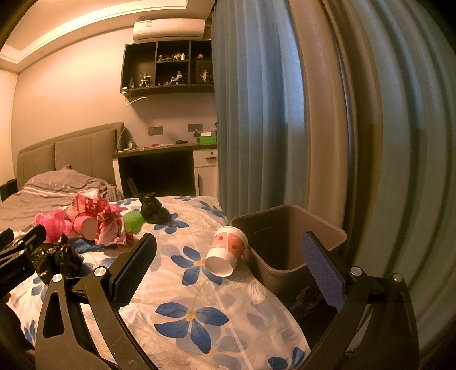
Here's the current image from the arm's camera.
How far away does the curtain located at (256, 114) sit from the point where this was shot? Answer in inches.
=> 31.7 in
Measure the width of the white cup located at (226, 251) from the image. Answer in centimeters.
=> 5.8 cm
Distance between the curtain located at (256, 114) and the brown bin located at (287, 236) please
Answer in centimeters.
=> 58.5 cm
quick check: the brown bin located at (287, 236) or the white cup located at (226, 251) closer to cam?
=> the white cup
